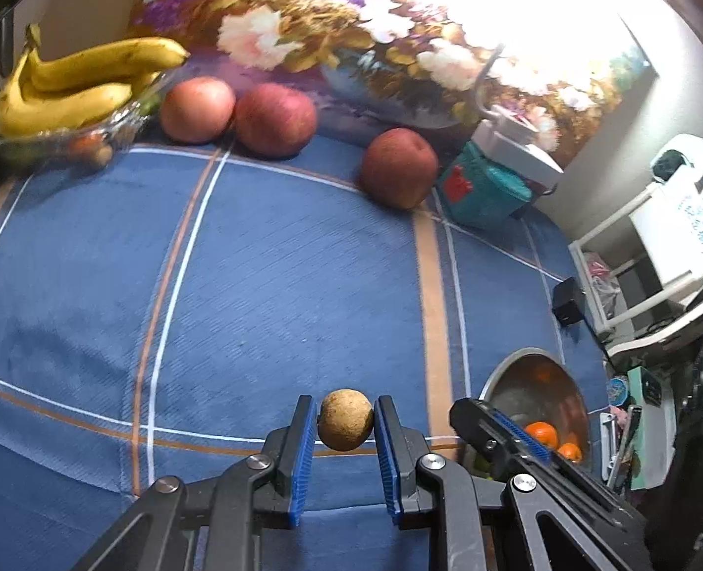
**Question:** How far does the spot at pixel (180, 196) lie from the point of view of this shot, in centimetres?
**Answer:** 20.8 cm.

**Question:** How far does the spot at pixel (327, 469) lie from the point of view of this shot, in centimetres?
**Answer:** 16.2 cm.

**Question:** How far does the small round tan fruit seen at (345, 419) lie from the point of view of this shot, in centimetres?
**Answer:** 10.9 cm.

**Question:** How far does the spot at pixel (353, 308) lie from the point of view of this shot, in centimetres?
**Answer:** 22.5 cm.

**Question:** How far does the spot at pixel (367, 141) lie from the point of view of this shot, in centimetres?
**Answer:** 33.3 cm.

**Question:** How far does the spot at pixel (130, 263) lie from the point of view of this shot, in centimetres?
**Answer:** 16.8 cm.

